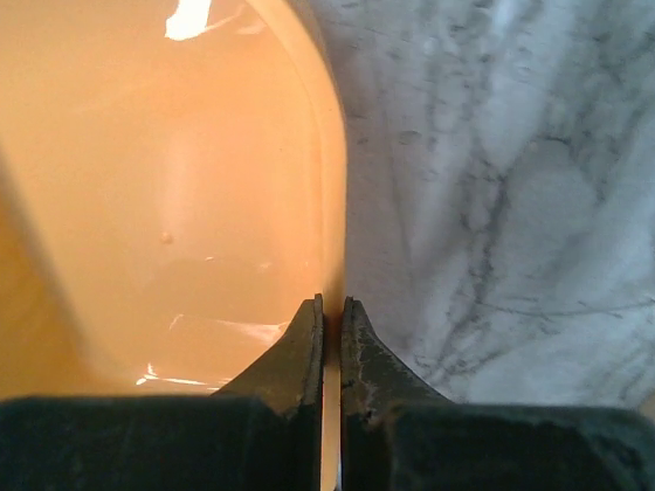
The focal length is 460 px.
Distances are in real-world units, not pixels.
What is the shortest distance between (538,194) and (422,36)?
0.09m

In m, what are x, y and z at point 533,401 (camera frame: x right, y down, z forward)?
(0.147, 0.111, 0.317)

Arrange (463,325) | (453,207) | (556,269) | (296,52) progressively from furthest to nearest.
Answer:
(463,325)
(556,269)
(453,207)
(296,52)

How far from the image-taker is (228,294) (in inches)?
9.15

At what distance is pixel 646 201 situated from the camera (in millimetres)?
215

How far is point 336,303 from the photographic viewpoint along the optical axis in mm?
127

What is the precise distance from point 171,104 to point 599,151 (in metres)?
0.18

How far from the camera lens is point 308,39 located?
93mm

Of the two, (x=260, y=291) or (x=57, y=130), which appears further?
(x=260, y=291)

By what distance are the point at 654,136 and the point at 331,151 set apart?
6.70 inches

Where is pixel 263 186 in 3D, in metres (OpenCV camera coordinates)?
(-0.027, -0.025, 0.194)

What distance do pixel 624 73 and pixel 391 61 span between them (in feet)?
0.30

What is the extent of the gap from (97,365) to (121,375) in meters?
0.01

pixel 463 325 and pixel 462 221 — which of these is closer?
pixel 462 221

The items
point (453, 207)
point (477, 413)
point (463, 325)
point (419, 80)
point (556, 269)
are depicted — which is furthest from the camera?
point (463, 325)

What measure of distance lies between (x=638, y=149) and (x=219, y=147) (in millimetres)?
181

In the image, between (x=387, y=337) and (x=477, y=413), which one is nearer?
(x=477, y=413)

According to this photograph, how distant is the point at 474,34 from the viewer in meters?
0.17

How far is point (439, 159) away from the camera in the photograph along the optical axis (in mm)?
198

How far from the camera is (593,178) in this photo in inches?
8.13

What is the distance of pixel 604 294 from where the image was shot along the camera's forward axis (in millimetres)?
253

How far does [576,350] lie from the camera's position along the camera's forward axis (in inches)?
11.15

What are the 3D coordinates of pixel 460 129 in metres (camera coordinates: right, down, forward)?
(0.055, -0.048, 0.190)
